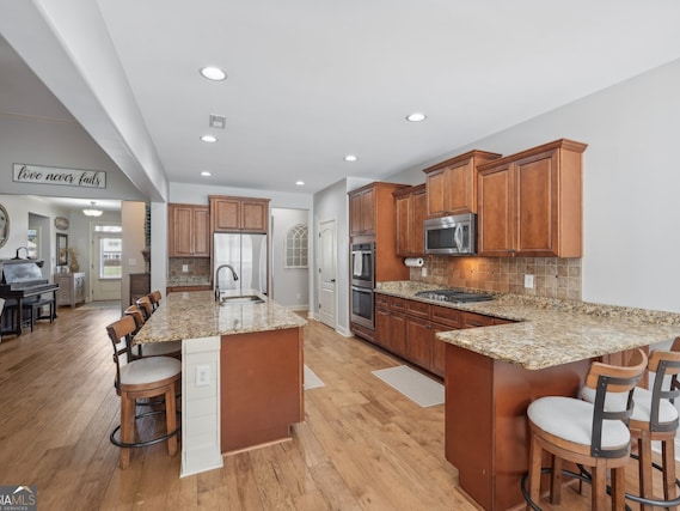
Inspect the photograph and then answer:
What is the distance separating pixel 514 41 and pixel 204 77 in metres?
2.08

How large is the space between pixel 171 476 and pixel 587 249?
346 cm

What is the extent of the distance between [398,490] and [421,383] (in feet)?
5.41

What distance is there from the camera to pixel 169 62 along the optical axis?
7.23 feet

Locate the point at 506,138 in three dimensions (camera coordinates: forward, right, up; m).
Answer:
(3.37, 1.72, 1.21)

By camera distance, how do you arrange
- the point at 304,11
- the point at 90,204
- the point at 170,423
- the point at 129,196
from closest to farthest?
the point at 304,11
the point at 170,423
the point at 129,196
the point at 90,204

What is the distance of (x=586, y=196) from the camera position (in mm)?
2693

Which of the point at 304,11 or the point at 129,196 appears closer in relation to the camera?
the point at 304,11

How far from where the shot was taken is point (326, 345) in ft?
16.1

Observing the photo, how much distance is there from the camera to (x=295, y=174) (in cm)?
520

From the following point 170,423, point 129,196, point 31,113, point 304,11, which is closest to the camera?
point 304,11

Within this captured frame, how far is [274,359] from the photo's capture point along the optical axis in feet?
7.72

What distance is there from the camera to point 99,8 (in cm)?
169

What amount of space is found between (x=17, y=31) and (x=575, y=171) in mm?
3443

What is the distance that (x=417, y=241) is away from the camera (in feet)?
14.3

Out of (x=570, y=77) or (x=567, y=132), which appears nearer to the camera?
(x=570, y=77)

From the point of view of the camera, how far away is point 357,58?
2.16m

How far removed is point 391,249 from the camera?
4766 mm

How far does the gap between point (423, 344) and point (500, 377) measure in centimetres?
208

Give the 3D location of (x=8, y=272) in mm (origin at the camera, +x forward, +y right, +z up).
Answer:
(5732, -5743, -291)

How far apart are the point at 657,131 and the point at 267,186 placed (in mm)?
5233

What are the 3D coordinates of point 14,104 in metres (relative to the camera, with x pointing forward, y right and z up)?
(3.72, -3.66, 1.69)
